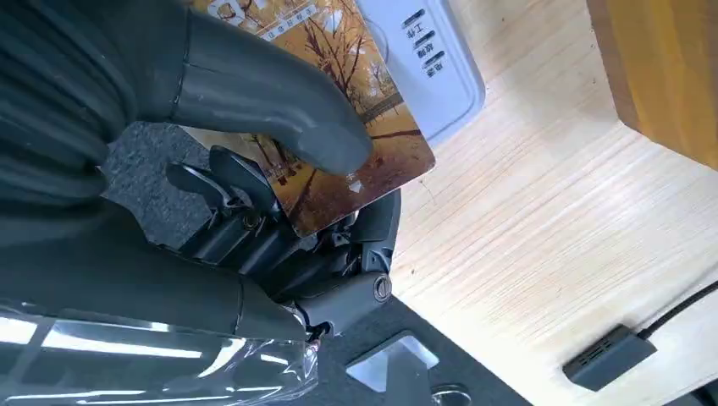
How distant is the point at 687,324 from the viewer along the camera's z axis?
35.9cm

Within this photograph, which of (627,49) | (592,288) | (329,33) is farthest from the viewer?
(592,288)

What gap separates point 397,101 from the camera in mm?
121

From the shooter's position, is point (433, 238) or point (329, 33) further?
point (433, 238)

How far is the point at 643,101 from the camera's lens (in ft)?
0.545

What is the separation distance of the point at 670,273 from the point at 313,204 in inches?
12.85

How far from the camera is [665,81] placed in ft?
0.477

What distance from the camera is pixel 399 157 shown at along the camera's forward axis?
12.6 centimetres

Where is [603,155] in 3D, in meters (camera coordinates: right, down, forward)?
(0.140, -0.029, 0.209)

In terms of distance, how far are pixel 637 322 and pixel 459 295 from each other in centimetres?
20.8

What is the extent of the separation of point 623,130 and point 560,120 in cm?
4.5

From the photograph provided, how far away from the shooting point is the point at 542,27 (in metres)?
0.160

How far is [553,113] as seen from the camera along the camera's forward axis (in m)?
0.186

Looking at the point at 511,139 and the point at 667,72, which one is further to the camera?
the point at 511,139

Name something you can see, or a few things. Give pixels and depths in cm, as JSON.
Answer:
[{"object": "card", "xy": [391, 153], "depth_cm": 12.5}, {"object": "white sensor", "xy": [423, 58], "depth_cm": 15.4}]

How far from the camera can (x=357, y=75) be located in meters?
0.119

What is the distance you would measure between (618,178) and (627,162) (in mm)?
11

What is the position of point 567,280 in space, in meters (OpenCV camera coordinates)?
(0.157, 0.057, 0.275)
